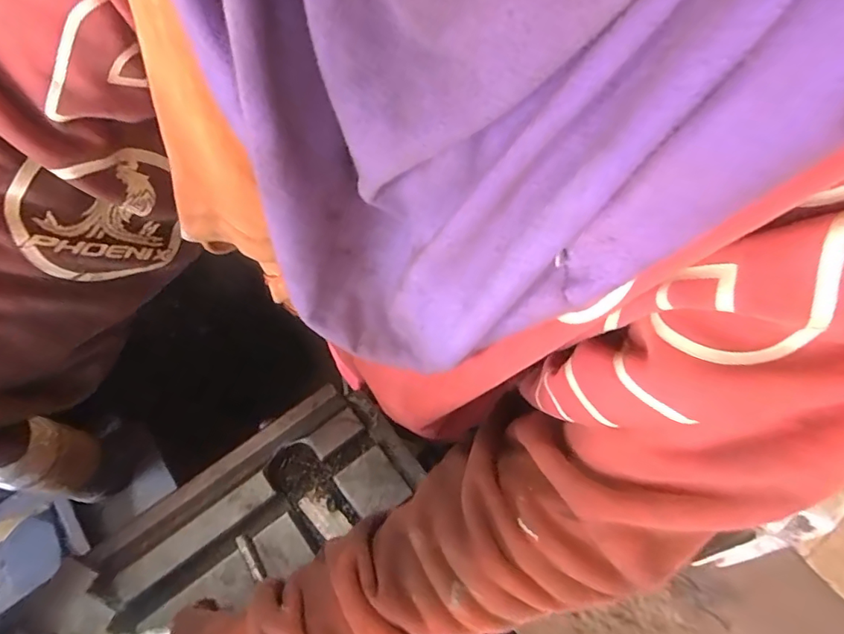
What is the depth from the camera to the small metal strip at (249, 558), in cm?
38.0
